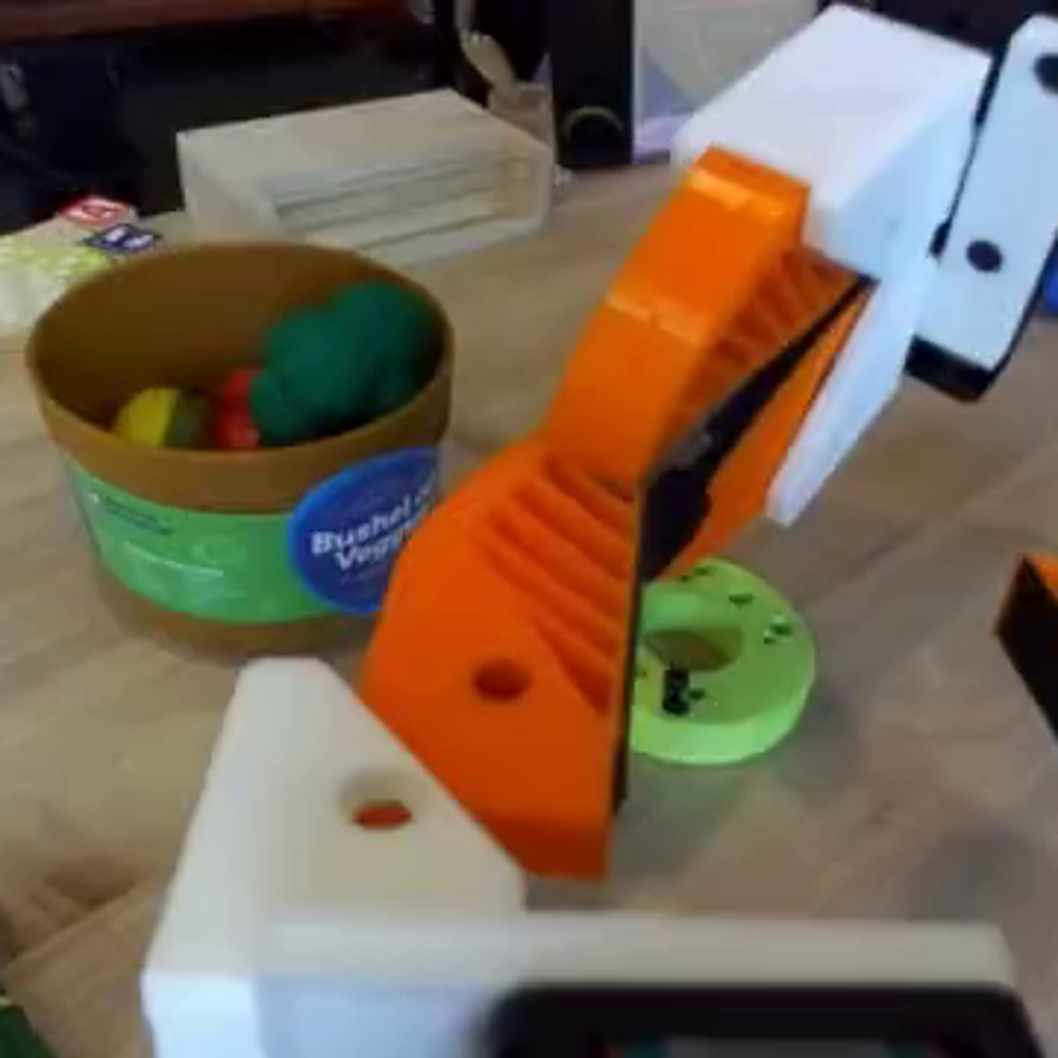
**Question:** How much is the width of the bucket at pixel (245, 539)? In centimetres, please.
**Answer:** 11.8 cm

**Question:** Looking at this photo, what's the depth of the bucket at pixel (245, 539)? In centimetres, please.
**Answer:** 33.6 cm

